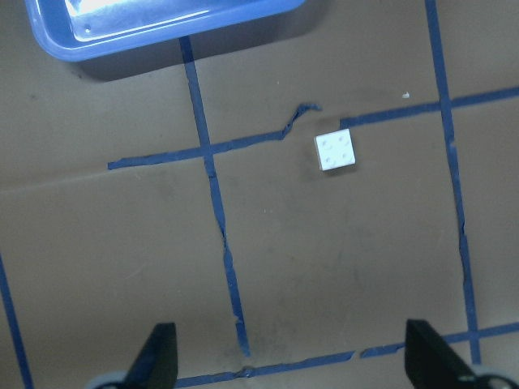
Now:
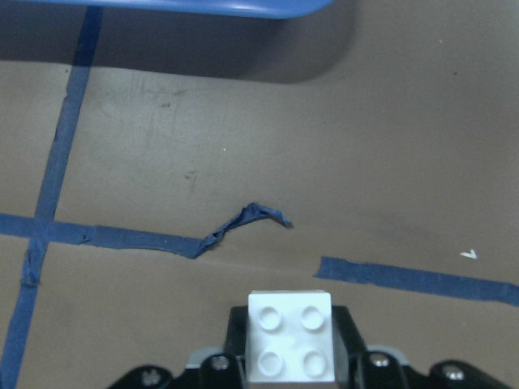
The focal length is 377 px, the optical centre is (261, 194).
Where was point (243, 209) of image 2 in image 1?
[297, 108]
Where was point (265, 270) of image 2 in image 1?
[316, 133]
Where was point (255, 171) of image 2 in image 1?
[296, 88]
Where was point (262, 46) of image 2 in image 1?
[278, 20]
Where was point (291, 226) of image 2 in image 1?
[322, 109]
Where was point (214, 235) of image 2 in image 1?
[288, 125]
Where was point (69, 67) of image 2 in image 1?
[182, 65]
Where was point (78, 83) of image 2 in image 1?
[191, 72]
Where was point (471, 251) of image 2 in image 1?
[406, 93]
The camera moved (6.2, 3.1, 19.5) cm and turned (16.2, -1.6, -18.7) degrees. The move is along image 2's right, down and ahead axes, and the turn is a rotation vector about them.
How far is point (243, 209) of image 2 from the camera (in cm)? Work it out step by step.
In image 1: (297, 108)
Lens distortion: small
Corrected for the turn = (297, 108) rotated by (-16.2, 1.6, 18.7) degrees = (315, 232)
Disparity in x = 315 - 243 = 72 px
Pixels from centre = 315 - 261 = 54 px
Depth = (focal length * move right - pixels from centre * move ahead) / disparity = (377 * 6.2 - 54 * 19.5) / 72 = (2337.4 - 1053) / 72 = 1284.4 / 72 = 17.8 cm
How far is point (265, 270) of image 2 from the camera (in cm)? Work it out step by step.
In image 1: (316, 133)
Lens distortion: small
Corrected for the turn = (316, 133) rotated by (-16.2, 1.6, 18.7) degrees = (326, 261)
Disparity in x = 326 - 265 = 61 px
Pixels from centre = 326 - 261 = 65 px
Depth = (focal length * move right - pixels from centre * move ahead) / disparity = (377 * 6.2 - 65 * 19.5) / 61 = (2337.4 - 1267.5) / 61 = 1069.9 / 61 = 17.5 cm
